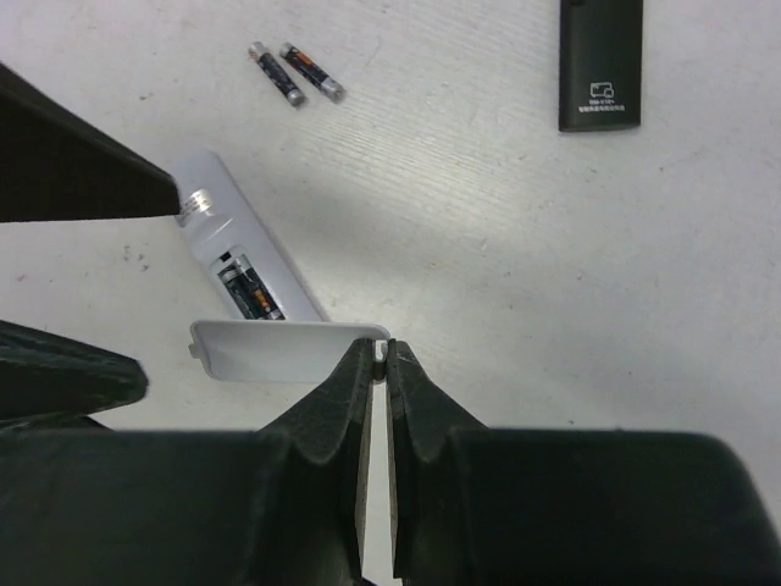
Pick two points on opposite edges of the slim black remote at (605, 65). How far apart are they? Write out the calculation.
True span ≈ 3.9 cm
Edges: (558, 65), (640, 66)
Apparent span = sqrt((640 - 558)^2 + (66 - 65)^2) = 82 px
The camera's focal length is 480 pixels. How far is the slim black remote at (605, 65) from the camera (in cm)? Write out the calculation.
Depth = focal length * true span / apparent span = 480 * 3.9 / 82 = 22.8 cm
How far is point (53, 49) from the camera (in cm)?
31.4
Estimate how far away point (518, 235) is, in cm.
26.3
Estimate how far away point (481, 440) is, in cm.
3.4
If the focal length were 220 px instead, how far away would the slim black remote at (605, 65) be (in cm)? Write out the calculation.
Depth = focal length * true span / apparent span = 220 * 3.9 / 82 = 10.5 cm
